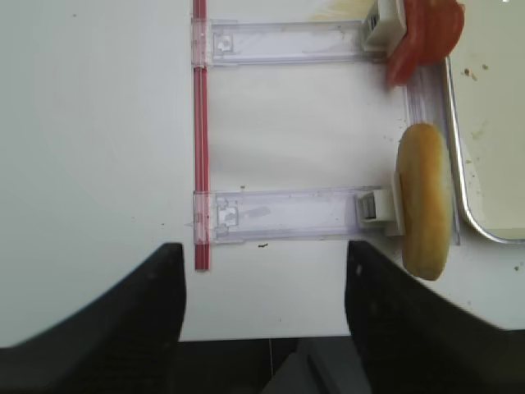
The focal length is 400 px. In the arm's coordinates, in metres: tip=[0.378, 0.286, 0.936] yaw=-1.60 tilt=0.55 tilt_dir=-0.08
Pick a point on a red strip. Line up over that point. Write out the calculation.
Red strip: at (205, 182)
Spot straight below the gripper: (256, 257)
Offset right in the picture ≈ -0.039 m
Offset up in the picture ≈ 0.055 m
Picture right, in the arm's axes = (cos(yaw), sin(yaw)) = (cos(-1.60), sin(-1.60)) = (-0.029, -1.000)
Picture up, in the arm's axes = (-sin(yaw), cos(yaw)) = (1.000, -0.029)
Move = offset right × picture right + offset up × picture up = -0.039 × (-0.029, -1.000) + 0.055 × (1.000, -0.029) = (0.056, 0.037) m
New position = tip + move = (0.378, 0.286) + (0.056, 0.037) = (0.434, 0.323) m
Length of the move = √(0.056² + 0.037²) = 0.067 m
Lined up before moving (within 0.02 m)? 0.067 ≥ 0.02, so no
